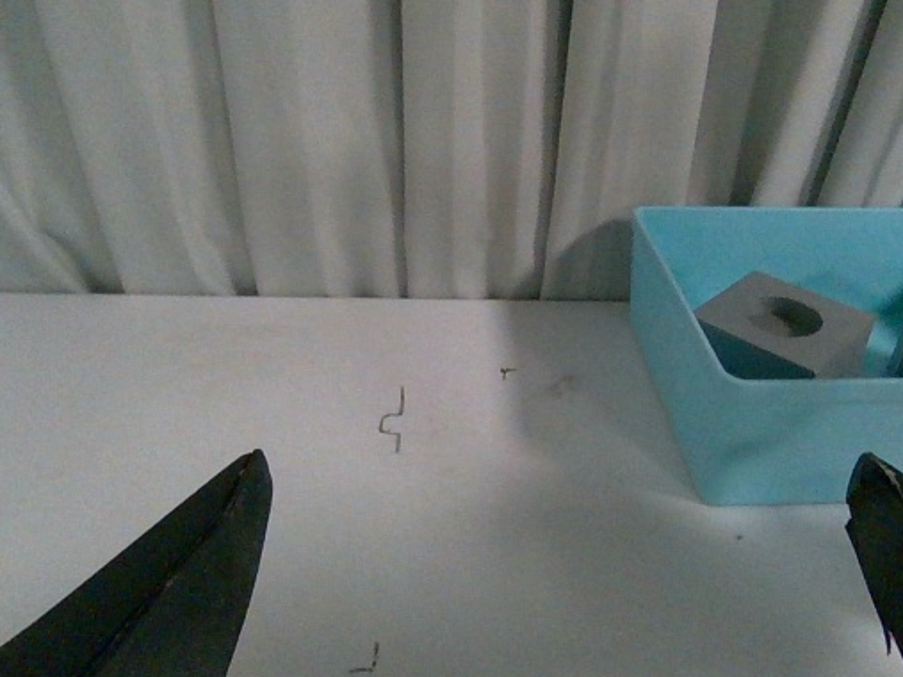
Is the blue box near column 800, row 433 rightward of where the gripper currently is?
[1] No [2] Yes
2
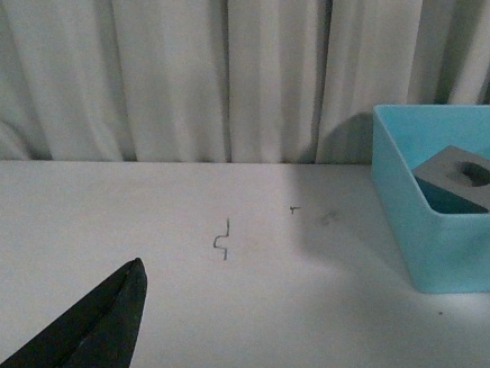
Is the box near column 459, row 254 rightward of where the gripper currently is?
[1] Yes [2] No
1
